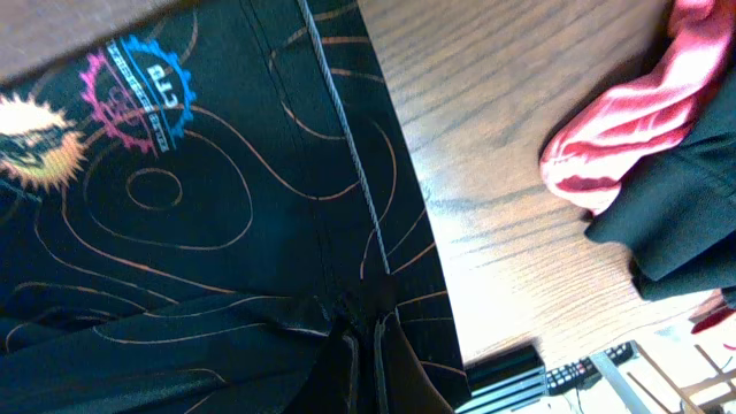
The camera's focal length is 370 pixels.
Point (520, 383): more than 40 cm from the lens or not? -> no
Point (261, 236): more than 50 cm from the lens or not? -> no
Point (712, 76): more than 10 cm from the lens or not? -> yes
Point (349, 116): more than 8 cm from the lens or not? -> yes
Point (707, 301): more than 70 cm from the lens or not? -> no
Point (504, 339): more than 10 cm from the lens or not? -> yes
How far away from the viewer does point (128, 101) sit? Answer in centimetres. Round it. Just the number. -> 16
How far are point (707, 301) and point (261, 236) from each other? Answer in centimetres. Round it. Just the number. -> 39
